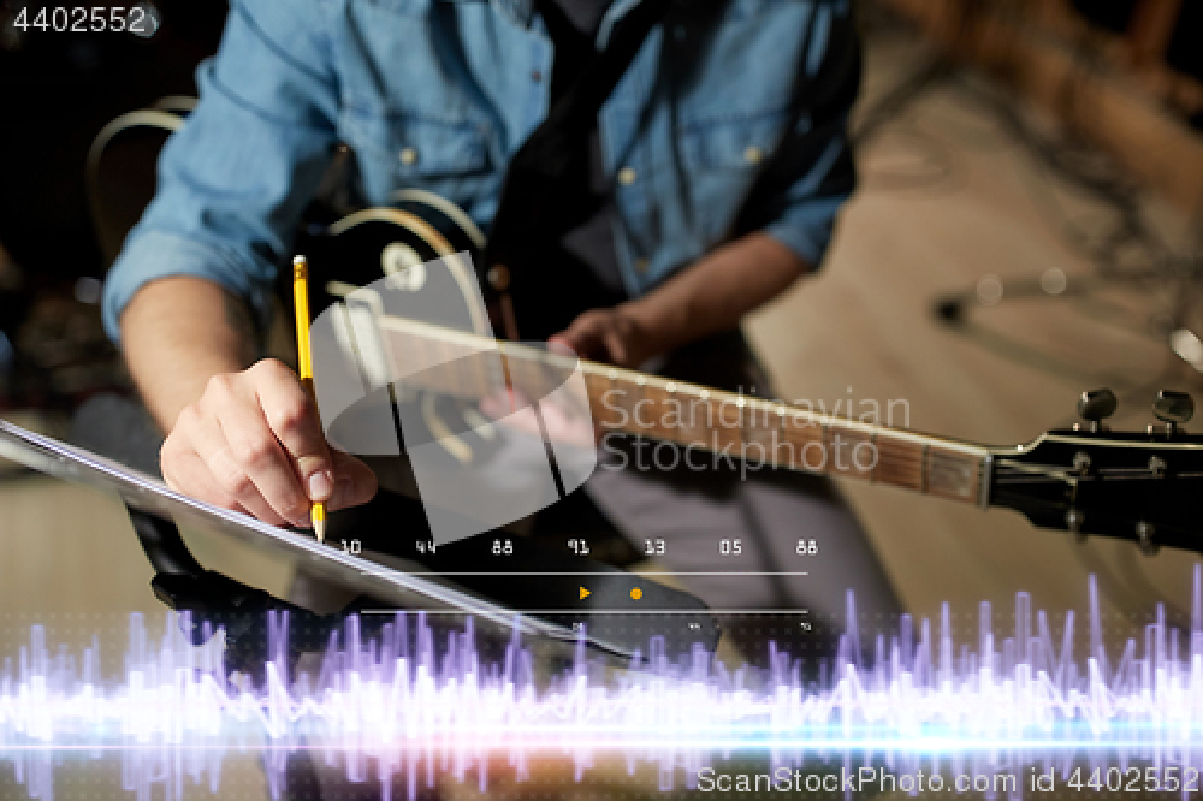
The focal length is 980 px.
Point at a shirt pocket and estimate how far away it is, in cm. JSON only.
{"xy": [415, 143], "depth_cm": 75.5}
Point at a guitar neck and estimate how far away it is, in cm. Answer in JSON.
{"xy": [696, 414], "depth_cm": 70.9}
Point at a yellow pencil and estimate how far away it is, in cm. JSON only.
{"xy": [306, 364], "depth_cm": 58.9}
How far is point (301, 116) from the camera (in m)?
0.70
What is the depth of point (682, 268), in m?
0.89
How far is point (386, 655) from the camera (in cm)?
64.4
